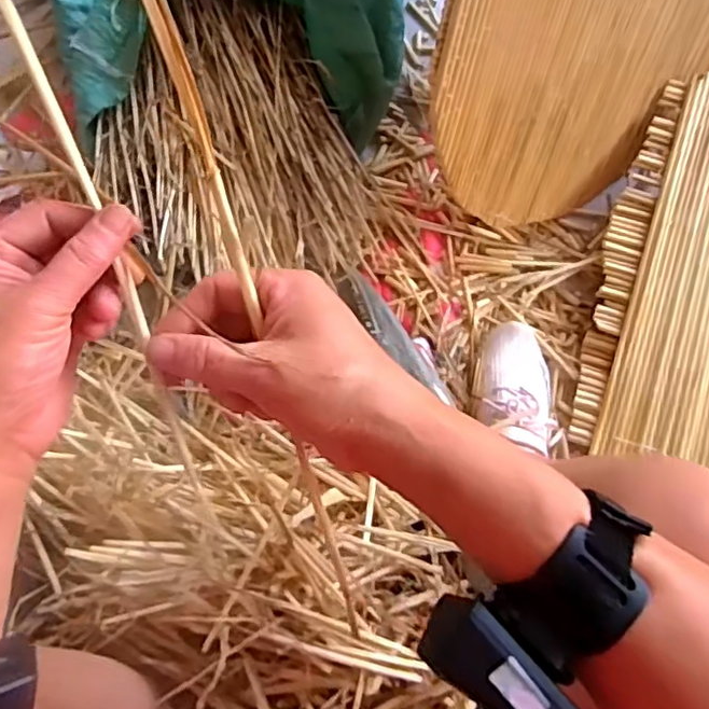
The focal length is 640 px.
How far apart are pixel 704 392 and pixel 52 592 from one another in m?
0.724

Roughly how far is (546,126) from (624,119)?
17.6cm

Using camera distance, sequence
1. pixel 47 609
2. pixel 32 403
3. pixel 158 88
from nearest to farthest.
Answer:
pixel 32 403, pixel 47 609, pixel 158 88

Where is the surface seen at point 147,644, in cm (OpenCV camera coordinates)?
(-16.9, 22.6, 56.7)

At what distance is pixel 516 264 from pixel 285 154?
0.331 meters

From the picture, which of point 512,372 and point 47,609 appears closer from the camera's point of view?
point 47,609

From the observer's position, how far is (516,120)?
638 millimetres

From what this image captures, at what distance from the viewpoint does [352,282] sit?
0.743 m

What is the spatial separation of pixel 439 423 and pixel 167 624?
0.388 meters

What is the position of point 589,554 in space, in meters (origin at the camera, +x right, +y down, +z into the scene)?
(0.093, 0.075, 0.279)

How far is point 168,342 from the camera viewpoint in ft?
0.944

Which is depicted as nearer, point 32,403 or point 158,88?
point 32,403

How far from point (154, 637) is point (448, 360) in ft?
1.382

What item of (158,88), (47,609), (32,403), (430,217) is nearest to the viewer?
(32,403)

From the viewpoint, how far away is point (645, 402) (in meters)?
0.800

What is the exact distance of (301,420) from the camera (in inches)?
11.17

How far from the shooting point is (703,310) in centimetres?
79.9

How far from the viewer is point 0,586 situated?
295 millimetres

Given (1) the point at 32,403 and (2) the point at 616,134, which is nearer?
(1) the point at 32,403

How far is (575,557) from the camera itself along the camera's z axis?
0.279m

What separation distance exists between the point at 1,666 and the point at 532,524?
0.209 meters

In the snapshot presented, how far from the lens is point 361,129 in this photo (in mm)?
781

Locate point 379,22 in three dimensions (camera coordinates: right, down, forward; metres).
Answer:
(0.033, -0.420, 0.743)
